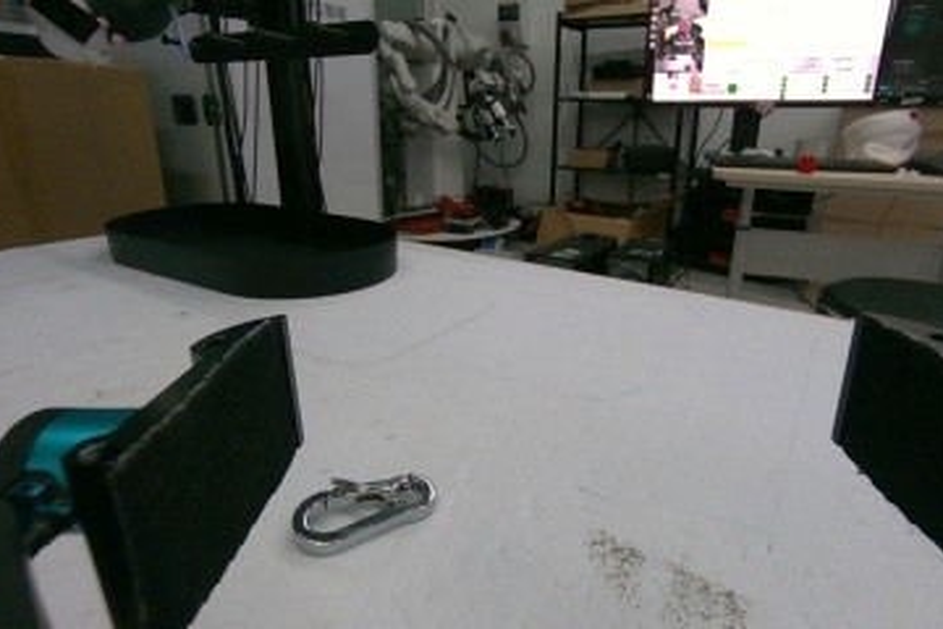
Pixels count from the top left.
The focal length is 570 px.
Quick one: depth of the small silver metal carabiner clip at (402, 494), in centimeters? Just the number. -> 20.1
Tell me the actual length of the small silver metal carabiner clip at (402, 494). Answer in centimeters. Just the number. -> 4.6
